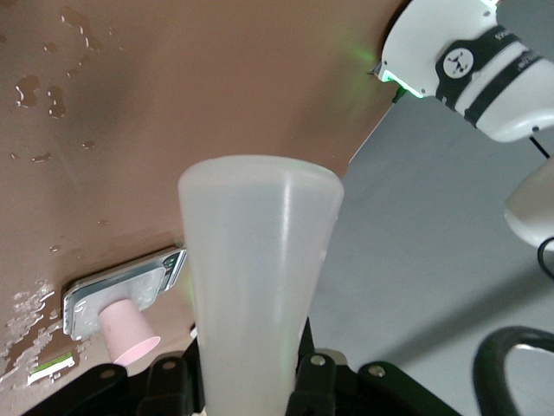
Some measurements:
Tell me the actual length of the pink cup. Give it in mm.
94 millimetres
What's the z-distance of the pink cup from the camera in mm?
496 millimetres
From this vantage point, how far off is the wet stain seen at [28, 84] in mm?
256 millimetres
